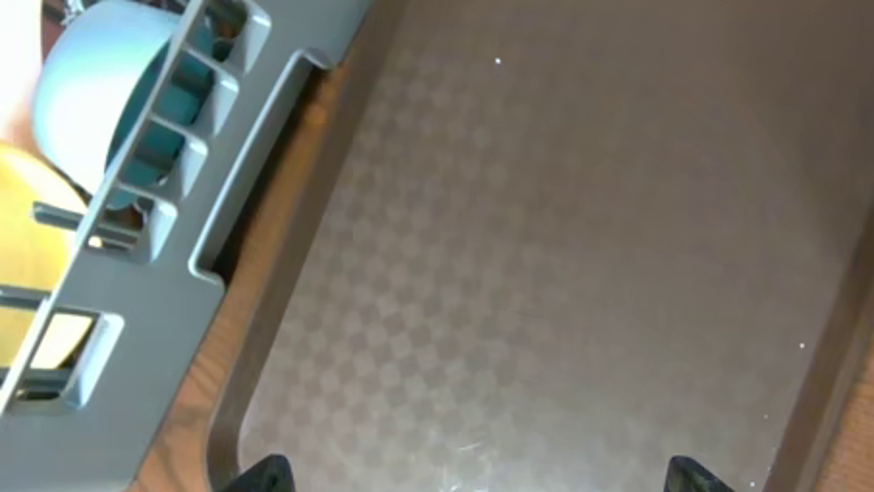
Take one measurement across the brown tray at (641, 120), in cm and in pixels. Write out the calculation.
Physical span ≈ 29.9 cm
Edges: (329, 147), (862, 347)
Span in the image = √((862 - 329)² + (347 - 147)²) = 569 px
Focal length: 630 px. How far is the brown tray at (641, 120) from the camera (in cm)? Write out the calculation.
Distance from the camera = focal length · physical span / span in the image = 630 · 29.9 / 569 = 33.1 cm
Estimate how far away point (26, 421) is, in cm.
33.8
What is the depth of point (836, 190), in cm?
27.1
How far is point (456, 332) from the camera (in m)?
0.331
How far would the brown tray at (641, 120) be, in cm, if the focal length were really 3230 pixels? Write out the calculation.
Distance from the camera = focal length · physical span / span in the image = 3230 · 29.9 / 569 = 169.7 cm
